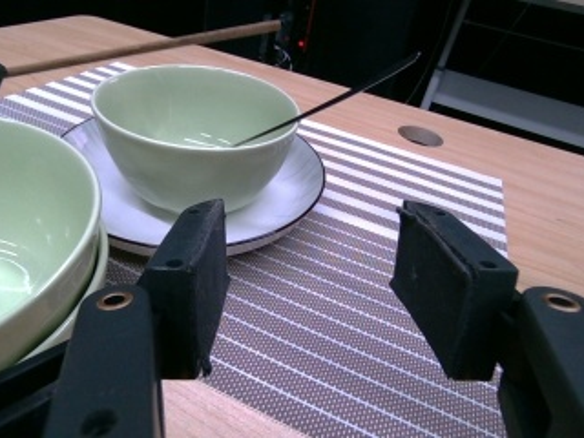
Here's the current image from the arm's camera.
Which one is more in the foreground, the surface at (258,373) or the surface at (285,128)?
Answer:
surface at (258,373)
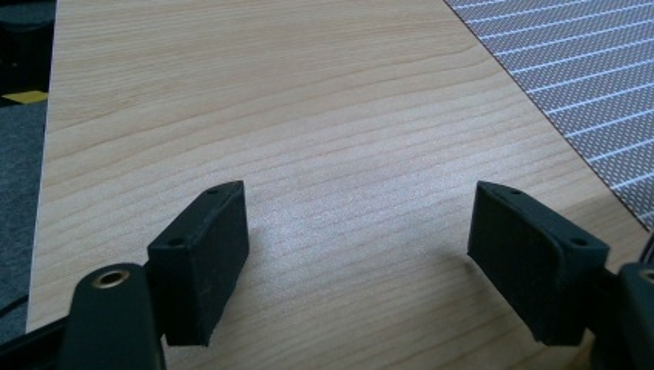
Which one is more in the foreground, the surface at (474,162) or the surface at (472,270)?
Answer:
surface at (472,270)
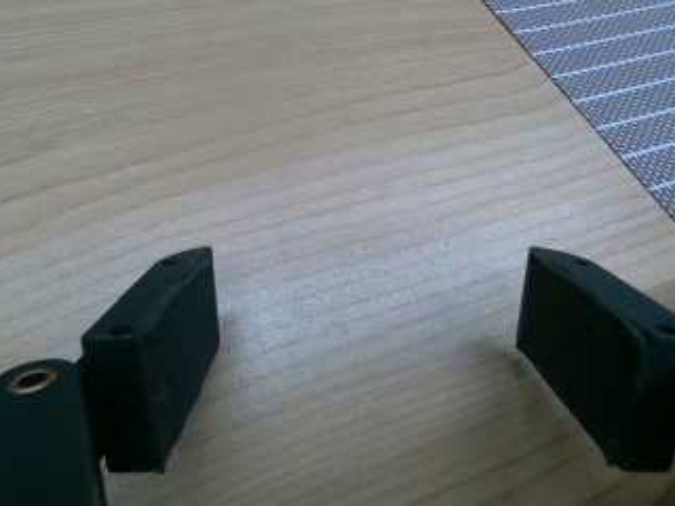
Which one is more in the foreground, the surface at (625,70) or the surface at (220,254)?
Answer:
surface at (220,254)
